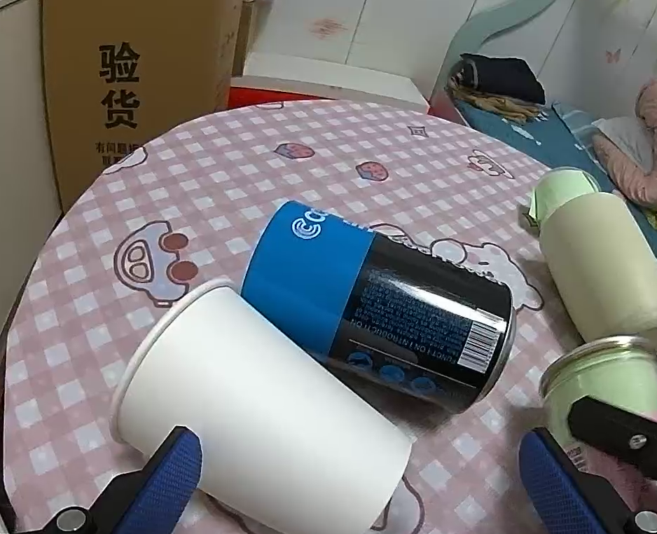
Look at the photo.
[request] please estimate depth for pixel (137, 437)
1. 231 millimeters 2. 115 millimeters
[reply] 2.
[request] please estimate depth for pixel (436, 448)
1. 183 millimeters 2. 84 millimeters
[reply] 1.
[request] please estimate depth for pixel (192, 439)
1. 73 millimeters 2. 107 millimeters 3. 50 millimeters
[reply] 2.
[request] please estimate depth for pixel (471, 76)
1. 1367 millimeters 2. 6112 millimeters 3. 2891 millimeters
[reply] 1.
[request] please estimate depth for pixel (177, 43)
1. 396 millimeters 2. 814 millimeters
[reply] 2.
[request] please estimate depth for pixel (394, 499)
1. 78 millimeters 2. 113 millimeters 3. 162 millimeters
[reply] 3.
